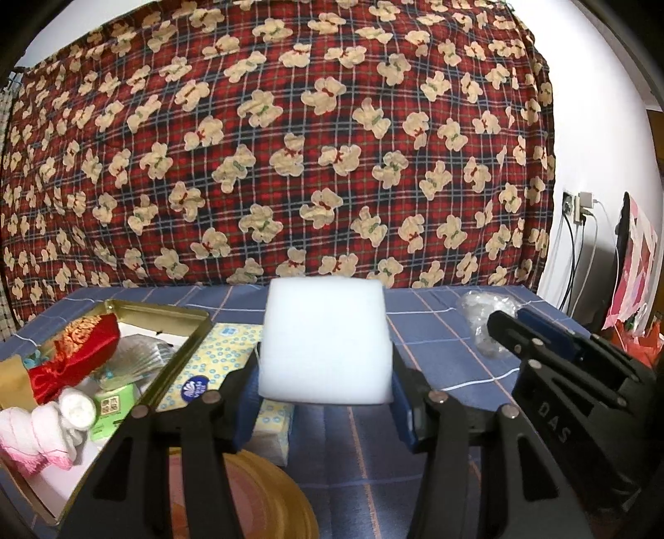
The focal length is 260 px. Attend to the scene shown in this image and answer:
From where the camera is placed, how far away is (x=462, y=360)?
273mm

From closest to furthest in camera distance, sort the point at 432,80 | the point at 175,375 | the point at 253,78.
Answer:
the point at 175,375 → the point at 253,78 → the point at 432,80

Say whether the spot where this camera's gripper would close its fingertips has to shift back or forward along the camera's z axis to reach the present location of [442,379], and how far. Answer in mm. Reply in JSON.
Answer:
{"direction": "forward", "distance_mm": 115}

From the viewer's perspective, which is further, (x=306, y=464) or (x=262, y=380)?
(x=306, y=464)

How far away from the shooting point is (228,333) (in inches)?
8.82

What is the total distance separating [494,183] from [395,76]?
0.997ft

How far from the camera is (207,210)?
0.401 m

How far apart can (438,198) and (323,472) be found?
49.2cm

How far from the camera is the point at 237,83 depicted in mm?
318

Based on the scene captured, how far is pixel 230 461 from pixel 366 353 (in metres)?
0.095

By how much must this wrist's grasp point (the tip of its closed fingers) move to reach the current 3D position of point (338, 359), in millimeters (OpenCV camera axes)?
(5, -5, -34)

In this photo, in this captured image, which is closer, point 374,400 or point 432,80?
point 374,400

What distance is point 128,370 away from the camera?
16.4cm

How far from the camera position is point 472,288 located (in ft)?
1.651

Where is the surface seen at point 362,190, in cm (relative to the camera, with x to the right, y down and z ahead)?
(6.7, -16.6, 43.0)

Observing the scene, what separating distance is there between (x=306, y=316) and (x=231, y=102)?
41.9 centimetres

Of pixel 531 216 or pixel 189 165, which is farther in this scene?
pixel 531 216

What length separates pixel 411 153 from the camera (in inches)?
16.30

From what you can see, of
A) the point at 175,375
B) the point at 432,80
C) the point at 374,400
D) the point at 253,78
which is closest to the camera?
the point at 374,400

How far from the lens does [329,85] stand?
0.336m

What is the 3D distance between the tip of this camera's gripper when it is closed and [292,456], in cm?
10.3

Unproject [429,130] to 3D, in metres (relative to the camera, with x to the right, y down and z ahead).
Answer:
(0.203, -0.297, 0.397)

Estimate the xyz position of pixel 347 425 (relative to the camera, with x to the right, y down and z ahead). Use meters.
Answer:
(0.019, 0.121, 0.192)

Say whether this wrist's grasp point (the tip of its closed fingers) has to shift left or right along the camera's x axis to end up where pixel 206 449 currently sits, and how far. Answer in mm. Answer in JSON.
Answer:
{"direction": "left", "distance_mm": 32}

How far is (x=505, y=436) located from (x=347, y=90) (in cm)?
48.1

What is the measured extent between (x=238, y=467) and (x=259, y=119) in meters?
0.449

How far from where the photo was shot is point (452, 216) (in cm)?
46.8
